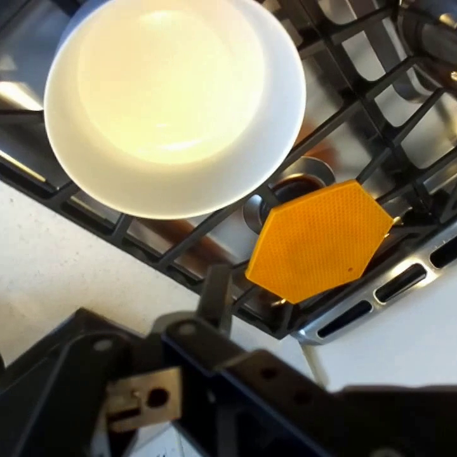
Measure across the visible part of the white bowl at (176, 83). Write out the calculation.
Real size ≈ 17.4 cm
Opposite edges: (45, 109), (303, 109)
Size in pixels = 303 - 45 = 258 px
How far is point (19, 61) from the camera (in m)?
0.345
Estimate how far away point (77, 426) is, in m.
0.082
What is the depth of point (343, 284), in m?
0.619
